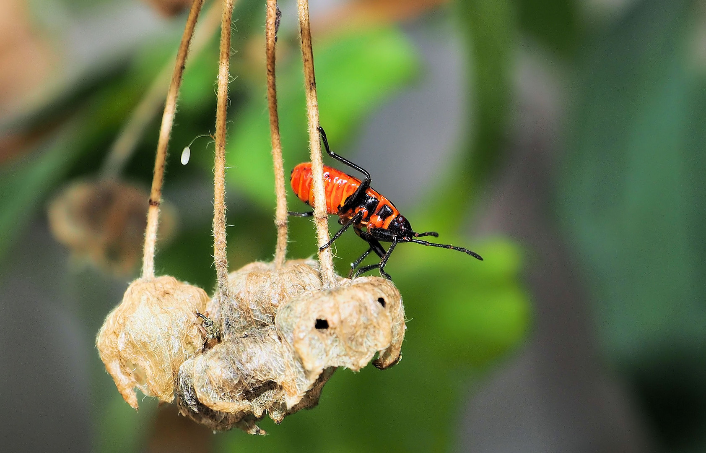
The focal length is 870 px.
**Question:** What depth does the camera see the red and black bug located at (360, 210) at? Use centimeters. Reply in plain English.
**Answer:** The distance between the lens and the red and black bug located at (360, 210) is 6.1 cm.

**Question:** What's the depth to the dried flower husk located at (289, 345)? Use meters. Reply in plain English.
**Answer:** Measured from the camera, the dried flower husk located at (289, 345) is 0.045 m away.

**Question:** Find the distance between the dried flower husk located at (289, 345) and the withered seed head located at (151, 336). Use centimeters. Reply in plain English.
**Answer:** Between the dried flower husk located at (289, 345) and the withered seed head located at (151, 336), the distance is 0.8 cm.

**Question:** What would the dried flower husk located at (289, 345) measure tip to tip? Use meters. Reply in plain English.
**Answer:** At full length, the dried flower husk located at (289, 345) measures close to 0.013 m.

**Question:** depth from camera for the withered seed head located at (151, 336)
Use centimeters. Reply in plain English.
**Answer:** The withered seed head located at (151, 336) lies at roughly 4.7 cm from the camera.

